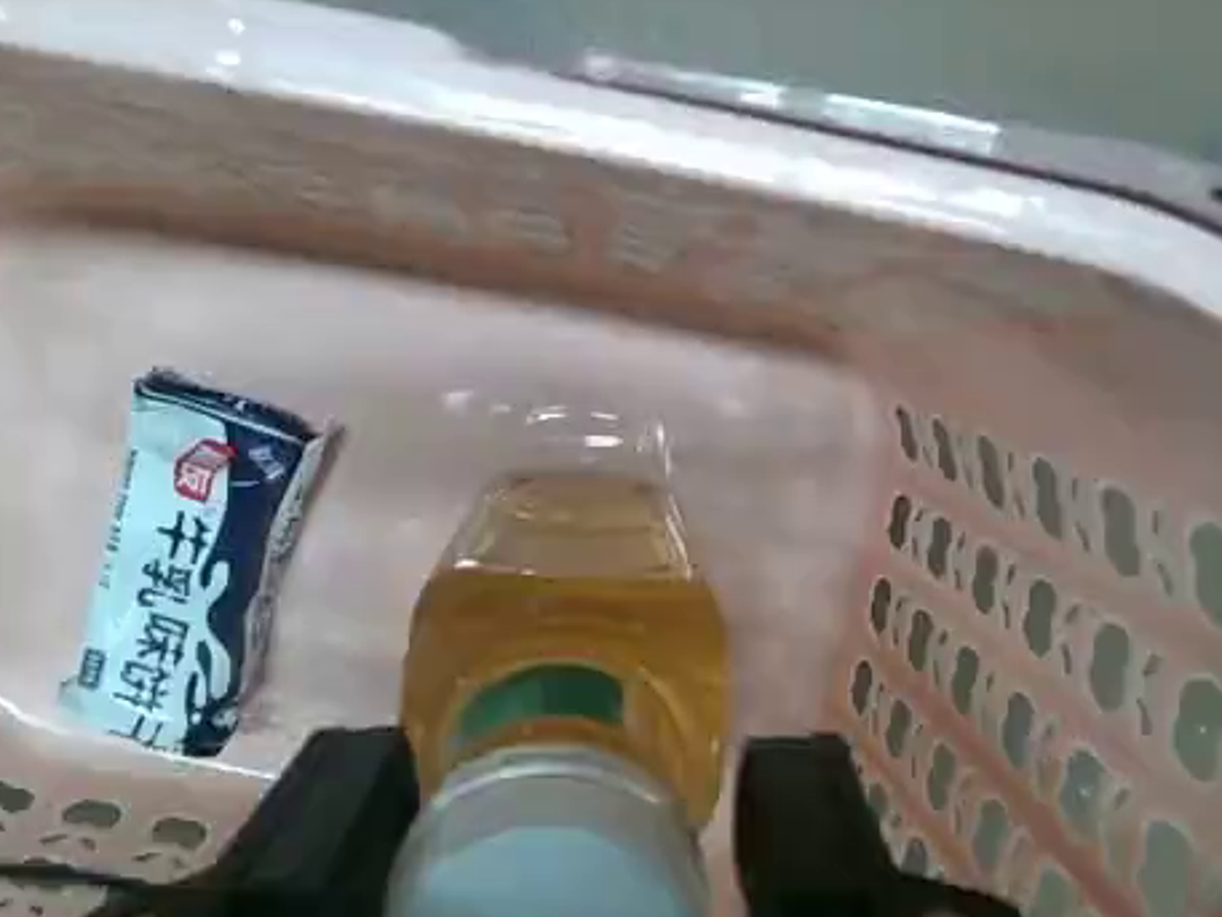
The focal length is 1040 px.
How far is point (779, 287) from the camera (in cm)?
21.7
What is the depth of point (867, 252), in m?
0.132
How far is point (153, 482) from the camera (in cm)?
25.0
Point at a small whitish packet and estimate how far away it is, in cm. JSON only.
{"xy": [220, 474], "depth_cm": 25.0}
